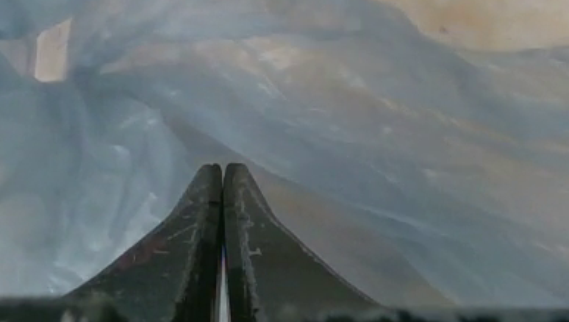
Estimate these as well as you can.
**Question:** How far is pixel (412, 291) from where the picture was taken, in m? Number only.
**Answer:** 0.249

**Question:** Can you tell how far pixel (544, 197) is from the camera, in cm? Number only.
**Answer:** 23.0

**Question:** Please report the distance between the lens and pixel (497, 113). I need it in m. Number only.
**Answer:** 0.240

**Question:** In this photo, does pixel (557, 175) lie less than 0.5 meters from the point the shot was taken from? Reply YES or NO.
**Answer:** YES

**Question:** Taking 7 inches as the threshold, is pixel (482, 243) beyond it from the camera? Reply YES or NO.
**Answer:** YES

